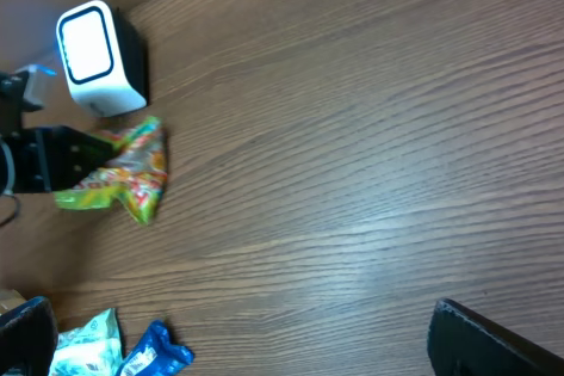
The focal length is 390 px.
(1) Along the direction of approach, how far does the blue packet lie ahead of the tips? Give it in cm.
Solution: 22.3 centimetres
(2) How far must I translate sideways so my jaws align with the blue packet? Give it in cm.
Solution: left by 9.1 centimetres
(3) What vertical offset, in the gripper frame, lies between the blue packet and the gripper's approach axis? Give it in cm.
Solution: down by 28.0 centimetres
